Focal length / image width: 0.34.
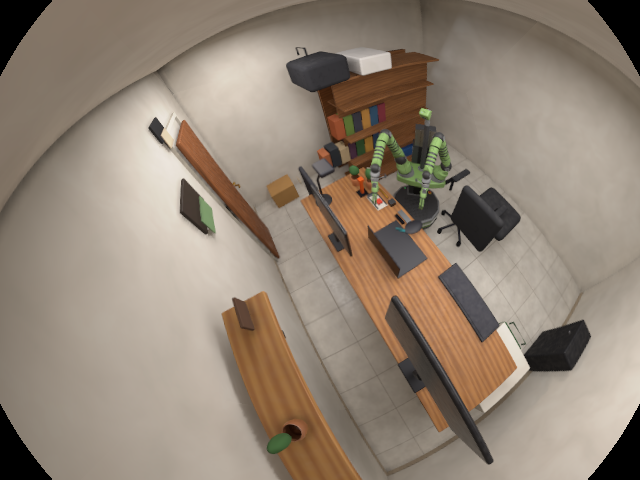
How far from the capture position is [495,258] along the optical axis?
2.14 m

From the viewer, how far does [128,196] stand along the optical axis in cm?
62.7

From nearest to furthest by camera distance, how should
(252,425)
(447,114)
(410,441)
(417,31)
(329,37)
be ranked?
(252,425)
(410,441)
(329,37)
(417,31)
(447,114)

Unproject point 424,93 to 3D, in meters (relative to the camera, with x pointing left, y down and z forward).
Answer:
(-1.509, -2.116, 2.372)

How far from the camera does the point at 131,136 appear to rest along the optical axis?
0.74 m

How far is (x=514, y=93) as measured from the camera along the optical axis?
4.725ft

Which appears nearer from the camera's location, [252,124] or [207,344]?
[207,344]

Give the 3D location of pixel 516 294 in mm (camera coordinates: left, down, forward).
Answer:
(-2442, 677, 1845)

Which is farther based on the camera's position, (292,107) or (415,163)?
(292,107)

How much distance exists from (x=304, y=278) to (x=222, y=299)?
5.513 ft

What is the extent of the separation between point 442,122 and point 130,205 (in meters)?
4.28

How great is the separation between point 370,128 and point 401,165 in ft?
2.84

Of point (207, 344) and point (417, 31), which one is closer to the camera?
point (207, 344)

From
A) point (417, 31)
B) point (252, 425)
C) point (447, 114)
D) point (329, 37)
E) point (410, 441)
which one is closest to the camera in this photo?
point (252, 425)

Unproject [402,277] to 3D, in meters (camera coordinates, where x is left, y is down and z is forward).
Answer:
(-0.672, 0.305, 1.659)

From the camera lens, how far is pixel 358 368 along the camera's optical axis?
2.02 meters

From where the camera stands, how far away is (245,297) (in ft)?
4.40

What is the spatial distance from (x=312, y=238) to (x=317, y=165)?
1406 millimetres

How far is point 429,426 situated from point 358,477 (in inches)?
75.34

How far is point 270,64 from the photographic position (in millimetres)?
1869

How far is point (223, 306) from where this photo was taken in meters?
1.01

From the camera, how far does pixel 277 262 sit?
2887 mm

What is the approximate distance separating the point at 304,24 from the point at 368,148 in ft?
6.20
